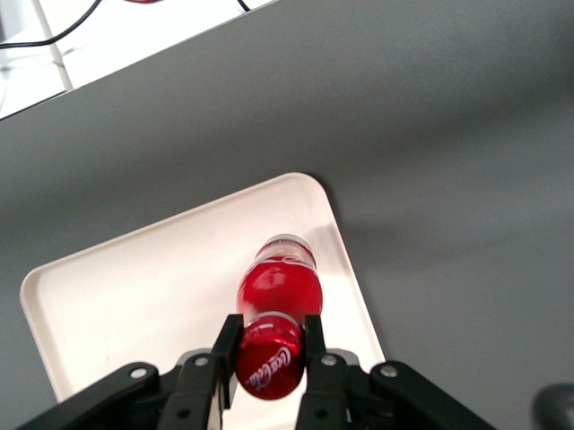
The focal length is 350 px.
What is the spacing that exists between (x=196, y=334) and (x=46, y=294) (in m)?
0.184

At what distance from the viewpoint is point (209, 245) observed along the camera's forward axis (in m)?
0.376

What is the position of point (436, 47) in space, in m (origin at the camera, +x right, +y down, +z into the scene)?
(0.146, -0.170, 0.345)

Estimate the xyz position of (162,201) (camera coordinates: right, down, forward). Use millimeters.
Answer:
(-141, -16, 378)

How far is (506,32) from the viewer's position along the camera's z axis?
0.338 meters

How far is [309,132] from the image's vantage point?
360 millimetres

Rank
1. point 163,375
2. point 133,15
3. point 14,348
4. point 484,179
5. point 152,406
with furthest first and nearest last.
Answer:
point 14,348 → point 133,15 → point 484,179 → point 163,375 → point 152,406

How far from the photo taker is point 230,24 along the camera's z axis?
1.187 feet

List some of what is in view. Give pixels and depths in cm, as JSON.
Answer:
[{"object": "bottle", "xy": [277, 292], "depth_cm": 17.1}, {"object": "tray", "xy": [135, 278], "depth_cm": 38.5}]

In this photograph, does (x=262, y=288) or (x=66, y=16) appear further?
(x=66, y=16)

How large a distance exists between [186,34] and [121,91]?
95 mm

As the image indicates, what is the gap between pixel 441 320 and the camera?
1.168ft

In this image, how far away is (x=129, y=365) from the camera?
10.5 cm

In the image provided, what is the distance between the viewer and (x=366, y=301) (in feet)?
1.190

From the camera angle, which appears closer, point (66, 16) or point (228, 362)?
point (228, 362)

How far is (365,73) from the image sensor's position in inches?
13.88

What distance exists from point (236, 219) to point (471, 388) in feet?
0.993

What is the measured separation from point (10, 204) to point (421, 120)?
0.465m
